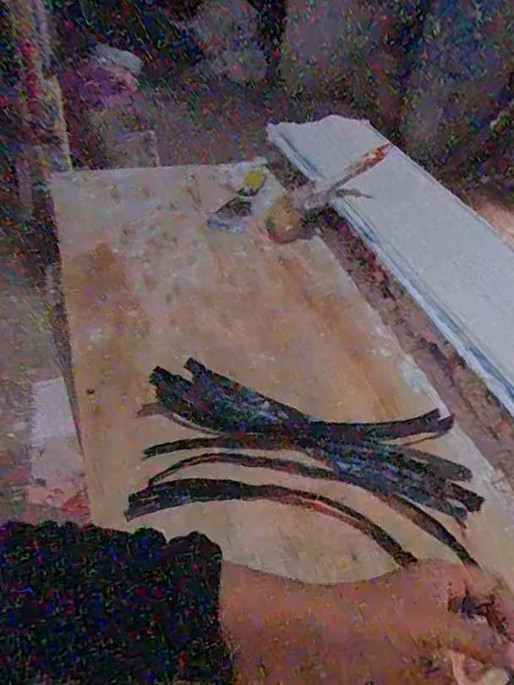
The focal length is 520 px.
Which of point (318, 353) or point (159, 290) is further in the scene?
point (159, 290)

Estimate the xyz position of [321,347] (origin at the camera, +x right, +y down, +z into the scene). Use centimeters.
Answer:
(7.3, 0.6, 58.4)

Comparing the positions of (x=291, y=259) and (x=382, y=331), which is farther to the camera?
(x=291, y=259)

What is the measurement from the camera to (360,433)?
50.3cm

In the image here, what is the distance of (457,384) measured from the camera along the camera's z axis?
556 mm

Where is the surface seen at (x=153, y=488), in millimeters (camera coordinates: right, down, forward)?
(-90, 126, 450)

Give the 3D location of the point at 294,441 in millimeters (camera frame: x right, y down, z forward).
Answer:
(36, 94, 491)

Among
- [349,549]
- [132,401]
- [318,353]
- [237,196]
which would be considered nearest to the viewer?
[349,549]

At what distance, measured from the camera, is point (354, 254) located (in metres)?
0.705

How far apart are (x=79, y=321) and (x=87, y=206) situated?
0.260 metres

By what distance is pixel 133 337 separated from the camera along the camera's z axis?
1.895 feet

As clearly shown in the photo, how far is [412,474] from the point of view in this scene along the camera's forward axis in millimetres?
480

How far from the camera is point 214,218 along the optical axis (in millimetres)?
754

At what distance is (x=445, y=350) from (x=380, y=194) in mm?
265

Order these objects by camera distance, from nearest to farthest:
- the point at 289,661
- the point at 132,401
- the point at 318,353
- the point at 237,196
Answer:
the point at 289,661
the point at 132,401
the point at 318,353
the point at 237,196

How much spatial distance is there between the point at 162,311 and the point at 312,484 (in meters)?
0.270

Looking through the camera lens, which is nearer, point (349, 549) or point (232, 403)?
point (349, 549)

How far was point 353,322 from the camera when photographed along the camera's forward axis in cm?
61.5

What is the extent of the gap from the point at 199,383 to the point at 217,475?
100 millimetres

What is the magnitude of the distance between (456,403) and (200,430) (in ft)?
0.889

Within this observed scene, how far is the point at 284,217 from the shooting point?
0.733 metres

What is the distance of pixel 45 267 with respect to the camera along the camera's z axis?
1.766 feet

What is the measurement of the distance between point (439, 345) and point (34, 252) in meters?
0.437
